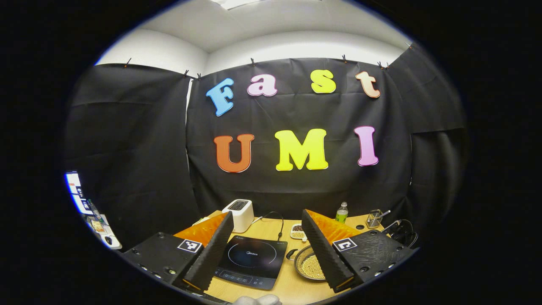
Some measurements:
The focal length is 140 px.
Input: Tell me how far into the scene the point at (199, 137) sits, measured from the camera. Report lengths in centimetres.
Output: About 95.8 cm.
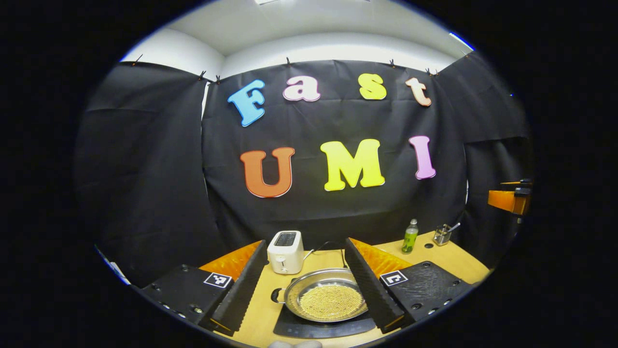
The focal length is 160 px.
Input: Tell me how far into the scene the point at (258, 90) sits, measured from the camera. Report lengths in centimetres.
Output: About 79.0 cm.
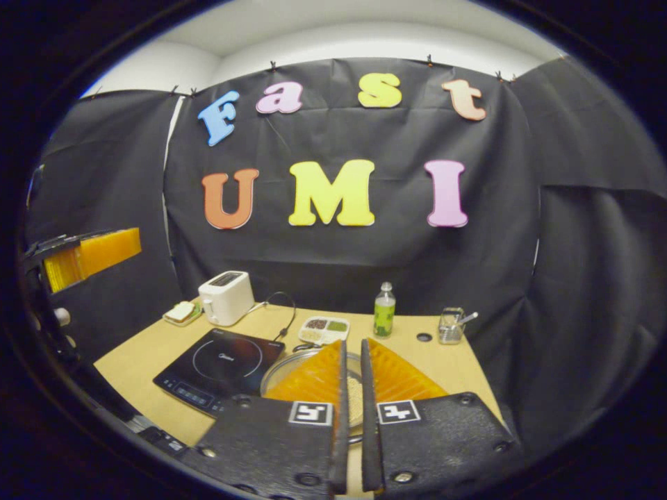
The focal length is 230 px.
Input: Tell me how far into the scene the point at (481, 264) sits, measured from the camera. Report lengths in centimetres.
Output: About 79.4 cm.
